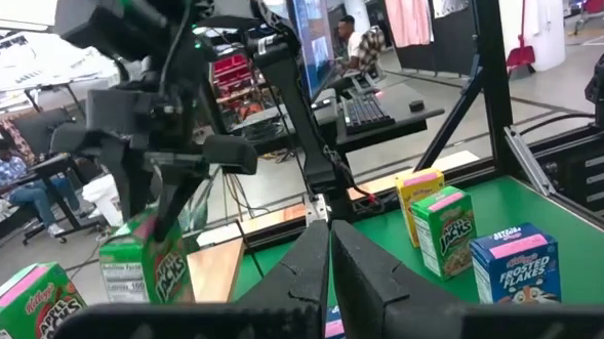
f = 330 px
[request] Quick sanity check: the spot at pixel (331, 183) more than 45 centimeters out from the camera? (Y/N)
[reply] Y
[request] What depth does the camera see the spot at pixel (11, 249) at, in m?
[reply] 4.011 meters
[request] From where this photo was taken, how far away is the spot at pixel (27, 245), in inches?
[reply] 157.8 inches
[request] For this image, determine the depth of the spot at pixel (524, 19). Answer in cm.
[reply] 359.4 centimeters
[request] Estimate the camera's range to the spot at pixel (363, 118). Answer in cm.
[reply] 114.7 centimeters
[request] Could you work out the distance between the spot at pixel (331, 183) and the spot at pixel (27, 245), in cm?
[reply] 487.7 centimeters
